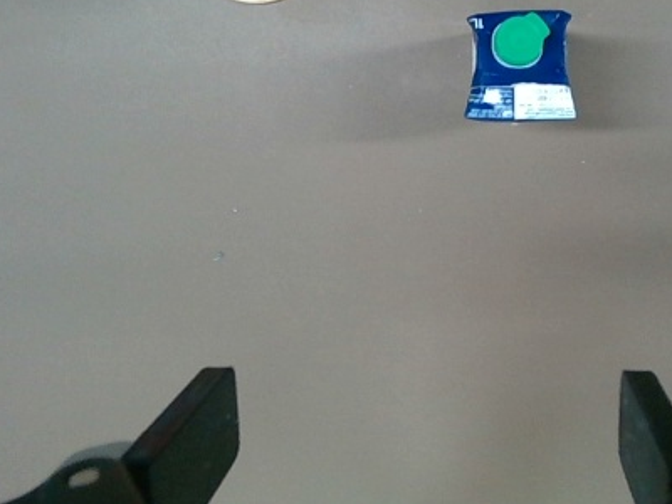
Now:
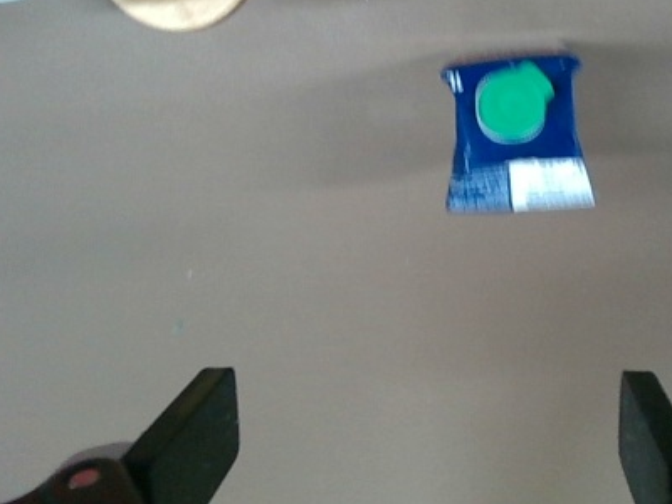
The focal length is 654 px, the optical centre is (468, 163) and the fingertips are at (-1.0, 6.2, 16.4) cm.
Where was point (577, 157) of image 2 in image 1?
[565, 85]
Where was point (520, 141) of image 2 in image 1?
[523, 66]
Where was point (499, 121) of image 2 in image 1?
[508, 51]
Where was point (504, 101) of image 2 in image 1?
[513, 37]
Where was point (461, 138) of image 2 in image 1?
[479, 65]
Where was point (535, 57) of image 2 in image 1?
[538, 11]
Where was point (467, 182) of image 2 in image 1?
[481, 98]
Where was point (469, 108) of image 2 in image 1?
[487, 42]
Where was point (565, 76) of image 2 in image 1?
[559, 23]
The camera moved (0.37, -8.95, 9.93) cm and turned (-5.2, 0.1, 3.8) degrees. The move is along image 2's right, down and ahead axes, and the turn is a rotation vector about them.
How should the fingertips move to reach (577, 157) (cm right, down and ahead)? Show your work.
Match in image 1: (565, 85)
Lens distortion: small
Without the rotation = (565, 85) rotated by (5.2, -0.1, -3.8) degrees = (558, 18)
Disparity in y = 18 − 157 = -139 px
Pixels from centre = 18 − 163 = -145 px
Depth = (focal length × move down − pixels from centre × move ahead) / disparity = (654 × (-8.95) − (-145) × 9.93) / (-139) = (-5853.3 − (-1439.85)) / (-139) = -4413.45 / (-139) = 31.8 cm
Right of the camera = (x − centre x) × depth / focal length = (577 − 468) × 31.8 / 654 = 5.3 cm
Down from the camera = (y − centre y) × depth / focal length = (157 − 163) × 31.8 / 654 = -0.3 cm
Offset = (right, down, depth) − fingertips = (5.3, -0.3, 31.8) − (-1.0, 6.2, 16.4) = (6.3, -6.5, 15.4) cm
Would the fingertips close on that exact spot? no
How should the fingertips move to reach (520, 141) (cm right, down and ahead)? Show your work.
Match in image 1: (523, 66)
Lens distortion: small
Without the rotation = (523, 66) rotated by (5.2, -0.1, -3.8) degrees = (514, 1)
Disparity in y = 1 − 141 = -140 px
Pixels from centre = 1 − 163 = -162 px
Depth = (focal length × move down − pixels from centre × move ahead) / disparity = (654 × (-8.95) − (-162) × 9.93) / (-140) = (-5853.3 − (-1608.66)) / (-140) = -4244.64 / (-140) = 30.3 cm
Right of the camera = (x − centre x) × depth / focal length = (520 − 468) × 30.3 / 654 = 2.4 cm
Down from the camera = (y − centre y) × depth / focal length = (141 − 163) × 30.3 / 654 = -1.0 cm
Offset = (right, down, depth) − fingertips = (2.4, -1.0, 30.3) − (-1.0, 6.2, 16.4) = (3.4, -7.2, 13.9) cm
Would the fingertips close on that exact spot? no
